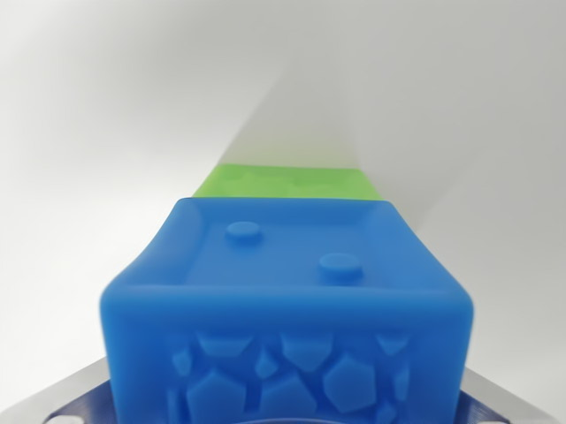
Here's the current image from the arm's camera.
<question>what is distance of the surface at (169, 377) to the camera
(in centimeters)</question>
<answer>7.1 cm.</answer>
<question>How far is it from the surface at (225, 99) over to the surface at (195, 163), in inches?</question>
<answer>1.0 in.</answer>
